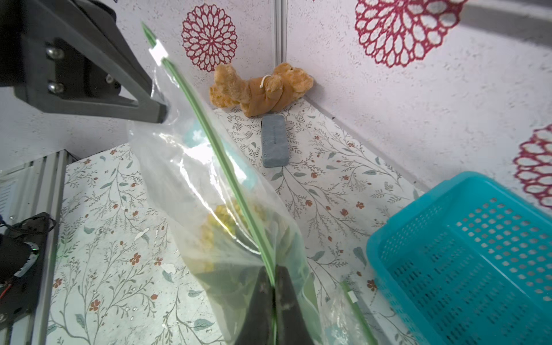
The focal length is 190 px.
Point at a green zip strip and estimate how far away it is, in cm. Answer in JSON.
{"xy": [267, 259], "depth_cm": 9.1}
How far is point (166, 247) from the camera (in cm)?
37.6
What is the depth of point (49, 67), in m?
0.11
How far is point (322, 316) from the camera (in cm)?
30.2
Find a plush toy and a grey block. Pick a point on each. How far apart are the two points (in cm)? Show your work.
Plush toy: pixel (261, 95), depth ≈ 55.1 cm
Grey block: pixel (273, 125), depth ≈ 54.0 cm
Offset across the image ≈ 8.8 cm
Depth offset = 55.1 − 54.0 = 1.1 cm
Total distance = √(offset across the image² + depth offset²) = √(8.8² + 1.1²) = 8.9 cm
